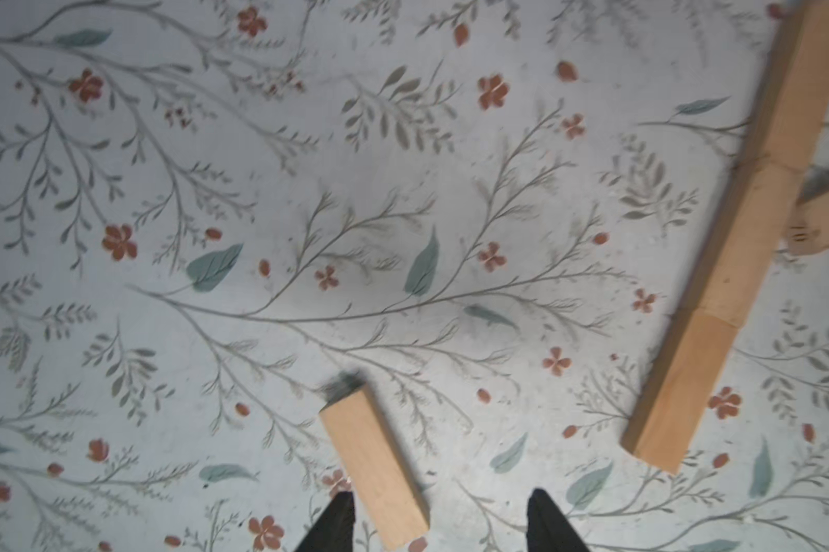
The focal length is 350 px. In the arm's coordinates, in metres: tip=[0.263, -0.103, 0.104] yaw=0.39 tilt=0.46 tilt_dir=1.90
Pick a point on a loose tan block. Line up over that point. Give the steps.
Loose tan block: at (374, 466)
Where the gripper would land: (433, 410)
Gap right in the image ≈ -0.028 m
Gap up in the image ≈ -0.022 m
Image right, in the arm's axes = (cos(yaw), sin(yaw)) = (cos(0.39), sin(0.39)) = (0.925, 0.380)
Image up, in the arm's axes = (-sin(yaw), cos(yaw)) = (-0.380, 0.925)
Move = gap right · image right + gap up · image up = -0.028 · (0.925, 0.380) + (-0.022) · (-0.380, 0.925) = (-0.018, -0.031) m
New position = tip + move = (0.263, -0.103) + (-0.018, -0.031) = (0.245, -0.134) m
Length of the move = √((-0.018)² + (-0.031)²) = 0.036 m
Lined up before moving (within 0.02 m)? 0.036 ≥ 0.02, so no
